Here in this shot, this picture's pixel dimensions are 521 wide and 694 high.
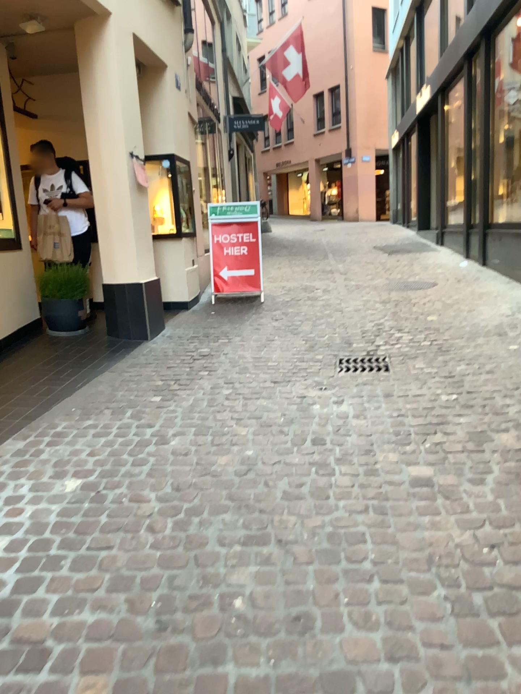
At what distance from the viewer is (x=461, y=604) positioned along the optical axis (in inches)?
68.7

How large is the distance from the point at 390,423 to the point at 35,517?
1.83m

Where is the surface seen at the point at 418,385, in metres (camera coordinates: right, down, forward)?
(1.01, 0.29, 3.64)

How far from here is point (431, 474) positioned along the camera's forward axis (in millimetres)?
2529

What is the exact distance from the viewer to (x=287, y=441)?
295cm

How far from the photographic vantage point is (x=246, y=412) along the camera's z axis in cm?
338

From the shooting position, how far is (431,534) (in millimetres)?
2102

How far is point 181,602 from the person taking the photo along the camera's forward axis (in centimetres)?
181

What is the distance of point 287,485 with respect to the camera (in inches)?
98.7

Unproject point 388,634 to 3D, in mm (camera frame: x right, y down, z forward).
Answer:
(371, 850, 1643)

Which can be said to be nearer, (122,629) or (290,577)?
(122,629)

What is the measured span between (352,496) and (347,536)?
297mm

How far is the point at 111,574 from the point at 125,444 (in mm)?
1083

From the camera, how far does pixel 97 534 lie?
86.6 inches

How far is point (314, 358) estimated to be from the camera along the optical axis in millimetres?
4418

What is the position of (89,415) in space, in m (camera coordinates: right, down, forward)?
(-1.02, 0.45, 3.43)

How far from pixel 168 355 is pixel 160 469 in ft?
6.62

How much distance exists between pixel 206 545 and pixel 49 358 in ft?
9.72

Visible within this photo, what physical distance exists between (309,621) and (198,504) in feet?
2.63
